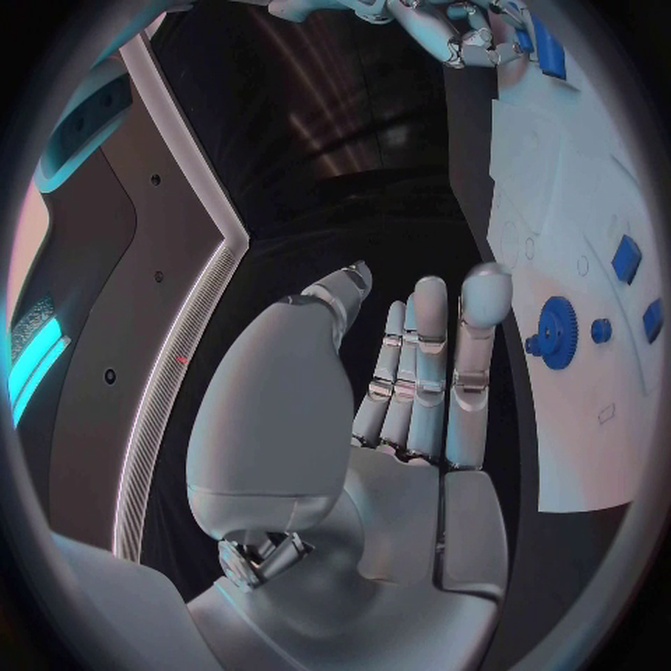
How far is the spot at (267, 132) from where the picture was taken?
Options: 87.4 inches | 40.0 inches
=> 40.0 inches
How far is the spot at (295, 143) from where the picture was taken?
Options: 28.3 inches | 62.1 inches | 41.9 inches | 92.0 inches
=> 41.9 inches
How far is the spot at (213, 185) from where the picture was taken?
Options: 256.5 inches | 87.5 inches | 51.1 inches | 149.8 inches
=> 51.1 inches
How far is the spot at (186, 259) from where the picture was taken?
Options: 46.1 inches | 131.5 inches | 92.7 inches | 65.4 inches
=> 46.1 inches
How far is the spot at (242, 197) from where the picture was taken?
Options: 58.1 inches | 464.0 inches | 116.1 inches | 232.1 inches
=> 58.1 inches
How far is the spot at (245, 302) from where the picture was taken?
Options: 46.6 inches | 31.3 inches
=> 46.6 inches
